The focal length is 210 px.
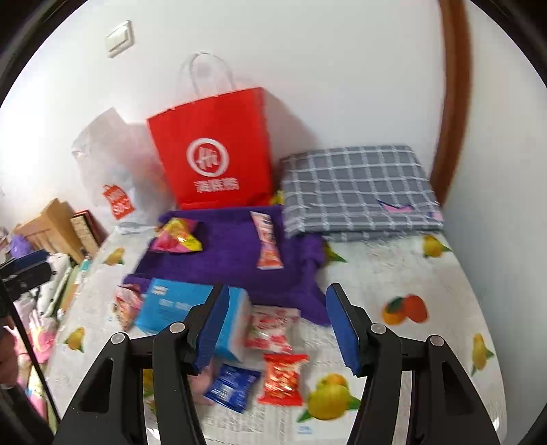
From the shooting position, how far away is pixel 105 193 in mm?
393

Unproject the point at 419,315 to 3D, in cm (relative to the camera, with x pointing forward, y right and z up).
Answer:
(24.8, 21.3, -12.4)

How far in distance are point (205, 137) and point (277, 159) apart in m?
0.202

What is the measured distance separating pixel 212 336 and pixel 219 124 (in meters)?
0.357

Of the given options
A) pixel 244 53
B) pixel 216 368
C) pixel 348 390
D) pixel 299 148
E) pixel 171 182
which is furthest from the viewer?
pixel 299 148

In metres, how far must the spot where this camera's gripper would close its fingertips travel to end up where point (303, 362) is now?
0.147

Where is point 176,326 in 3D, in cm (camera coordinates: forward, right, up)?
(7.1, -4.0, -3.7)

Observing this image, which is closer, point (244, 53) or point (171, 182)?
point (244, 53)

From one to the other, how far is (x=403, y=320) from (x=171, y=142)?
1.681 ft

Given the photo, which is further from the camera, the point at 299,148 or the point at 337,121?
the point at 299,148

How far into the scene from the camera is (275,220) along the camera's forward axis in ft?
1.399

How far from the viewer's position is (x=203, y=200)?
1.483 ft

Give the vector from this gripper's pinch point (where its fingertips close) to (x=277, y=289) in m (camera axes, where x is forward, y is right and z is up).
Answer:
(0.192, -0.002, -0.051)

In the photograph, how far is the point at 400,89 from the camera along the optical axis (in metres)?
0.343

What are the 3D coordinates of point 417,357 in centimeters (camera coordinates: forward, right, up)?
(5.6, 5.3, -4.7)

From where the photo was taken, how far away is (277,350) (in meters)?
0.231

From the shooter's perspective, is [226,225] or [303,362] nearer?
[303,362]

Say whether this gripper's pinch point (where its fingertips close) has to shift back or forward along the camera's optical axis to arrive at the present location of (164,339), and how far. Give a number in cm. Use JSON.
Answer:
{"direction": "back", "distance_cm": 6.6}

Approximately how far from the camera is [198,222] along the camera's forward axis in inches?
18.13

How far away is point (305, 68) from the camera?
1.124ft

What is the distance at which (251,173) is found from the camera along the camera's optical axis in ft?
1.318

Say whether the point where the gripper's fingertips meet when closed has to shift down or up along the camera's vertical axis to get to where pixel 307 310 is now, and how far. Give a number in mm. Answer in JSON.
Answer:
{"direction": "down", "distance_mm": 69}

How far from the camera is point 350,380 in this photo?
0.668 ft

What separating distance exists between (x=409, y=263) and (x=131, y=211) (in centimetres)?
61.1

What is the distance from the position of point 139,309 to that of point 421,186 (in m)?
0.619

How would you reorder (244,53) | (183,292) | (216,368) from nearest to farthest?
(216,368) → (183,292) → (244,53)

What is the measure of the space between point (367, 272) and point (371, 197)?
0.536 feet
